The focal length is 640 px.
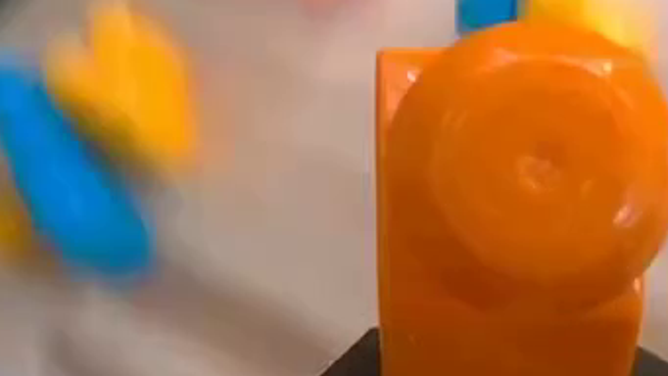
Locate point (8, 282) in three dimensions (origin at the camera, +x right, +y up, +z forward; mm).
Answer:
(-183, -56, 392)

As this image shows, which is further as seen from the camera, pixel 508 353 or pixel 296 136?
pixel 296 136

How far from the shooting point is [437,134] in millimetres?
66

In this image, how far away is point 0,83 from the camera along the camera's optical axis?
38.6 cm

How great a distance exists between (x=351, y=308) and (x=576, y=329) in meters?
0.24

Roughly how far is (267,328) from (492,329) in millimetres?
258

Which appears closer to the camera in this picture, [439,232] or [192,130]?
[439,232]

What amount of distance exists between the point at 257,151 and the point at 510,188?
1.041 ft

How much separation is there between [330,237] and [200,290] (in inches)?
2.91

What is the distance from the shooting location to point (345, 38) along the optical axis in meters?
0.39

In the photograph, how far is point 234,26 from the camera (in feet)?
1.41

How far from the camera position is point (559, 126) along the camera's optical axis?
6.4cm

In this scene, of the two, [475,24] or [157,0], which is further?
[157,0]

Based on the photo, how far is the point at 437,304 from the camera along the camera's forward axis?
7.3 centimetres

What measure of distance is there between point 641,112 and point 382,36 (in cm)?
33.2

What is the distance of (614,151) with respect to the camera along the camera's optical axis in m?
0.06

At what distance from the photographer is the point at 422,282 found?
72 millimetres

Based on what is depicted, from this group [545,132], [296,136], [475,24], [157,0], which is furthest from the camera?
[157,0]

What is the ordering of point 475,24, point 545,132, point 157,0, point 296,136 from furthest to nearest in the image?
point 157,0
point 296,136
point 475,24
point 545,132

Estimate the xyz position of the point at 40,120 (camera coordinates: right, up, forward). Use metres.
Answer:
(-0.154, 0.035, 0.372)

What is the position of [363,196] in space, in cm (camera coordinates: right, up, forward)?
(1.7, -0.5, 33.7)

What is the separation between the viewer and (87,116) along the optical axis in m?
0.37
